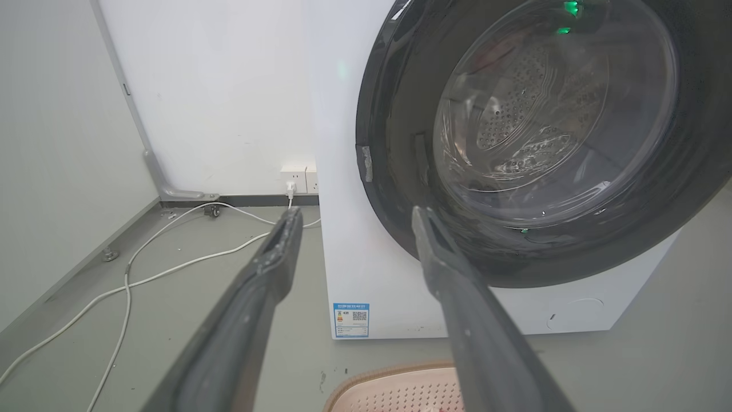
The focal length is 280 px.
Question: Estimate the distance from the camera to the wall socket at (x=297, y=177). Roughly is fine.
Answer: 107 centimetres.

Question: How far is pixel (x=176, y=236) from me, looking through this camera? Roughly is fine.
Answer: 98 centimetres.

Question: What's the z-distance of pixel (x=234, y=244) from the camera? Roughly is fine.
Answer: 94 centimetres.

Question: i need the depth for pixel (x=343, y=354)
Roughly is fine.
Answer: 60 centimetres.

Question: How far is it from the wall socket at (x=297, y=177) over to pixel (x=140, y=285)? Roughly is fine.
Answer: 58 centimetres.

